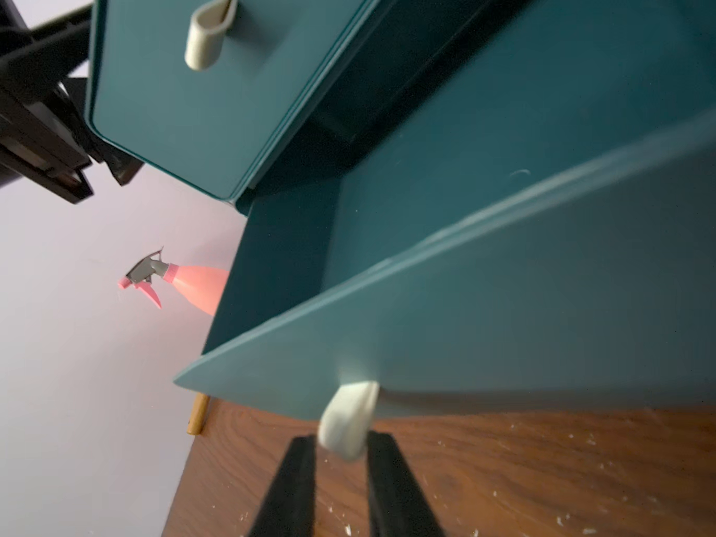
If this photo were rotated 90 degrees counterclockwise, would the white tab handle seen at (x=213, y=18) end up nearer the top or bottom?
Bottom
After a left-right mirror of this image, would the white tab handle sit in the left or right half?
Right
